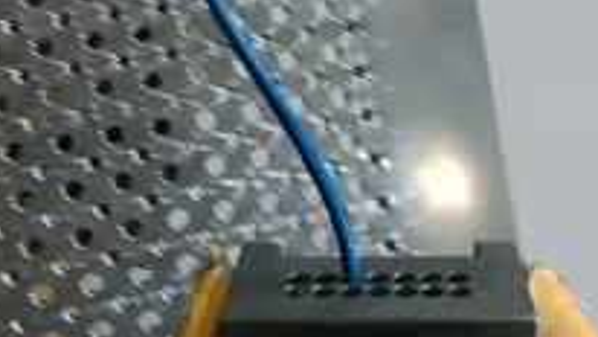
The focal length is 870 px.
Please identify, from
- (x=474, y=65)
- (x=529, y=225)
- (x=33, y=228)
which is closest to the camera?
(x=33, y=228)

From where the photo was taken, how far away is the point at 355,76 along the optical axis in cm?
39.2

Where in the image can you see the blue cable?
[239,53]

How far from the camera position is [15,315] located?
0.371m

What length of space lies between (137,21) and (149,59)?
0.054 feet

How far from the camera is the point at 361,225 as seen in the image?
0.393 m

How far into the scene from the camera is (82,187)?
378 mm

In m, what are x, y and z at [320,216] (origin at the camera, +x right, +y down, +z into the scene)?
(0.010, 0.021, 0.390)

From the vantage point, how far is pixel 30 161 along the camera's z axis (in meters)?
0.371

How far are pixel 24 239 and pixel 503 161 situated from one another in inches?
8.41

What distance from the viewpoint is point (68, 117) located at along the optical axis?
37.4 centimetres

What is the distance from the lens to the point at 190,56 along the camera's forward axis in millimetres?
380

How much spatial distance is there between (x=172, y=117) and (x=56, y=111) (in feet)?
0.154

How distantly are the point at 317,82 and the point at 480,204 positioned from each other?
94 millimetres

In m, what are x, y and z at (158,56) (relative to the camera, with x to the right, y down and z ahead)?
(-0.060, -0.048, 0.379)

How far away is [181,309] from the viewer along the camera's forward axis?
38.1 cm

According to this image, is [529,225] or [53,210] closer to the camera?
[53,210]

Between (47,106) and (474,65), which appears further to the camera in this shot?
(474,65)
